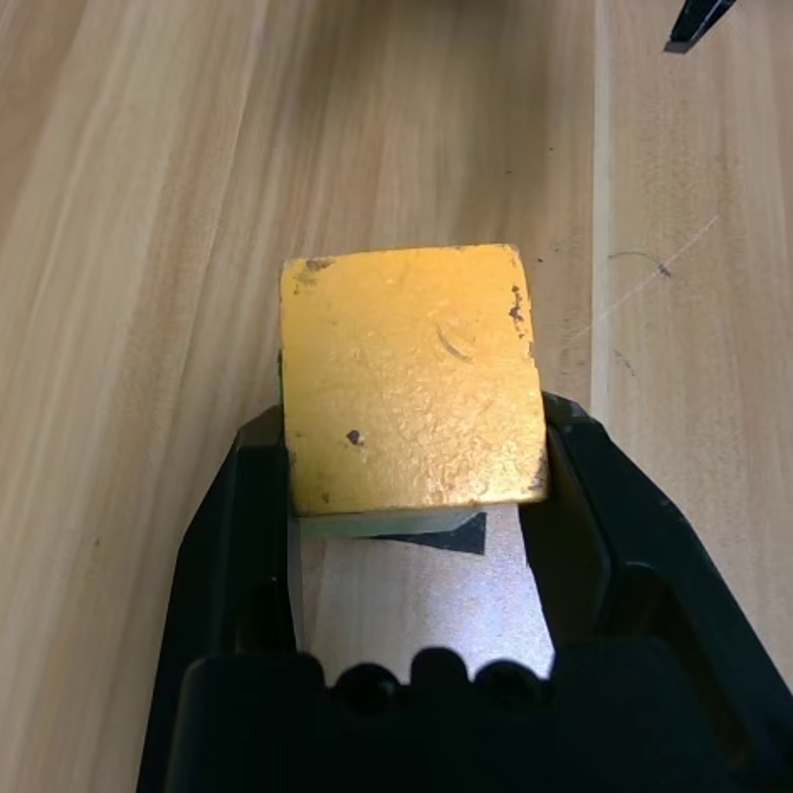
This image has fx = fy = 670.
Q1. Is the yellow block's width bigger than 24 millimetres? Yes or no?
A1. Yes

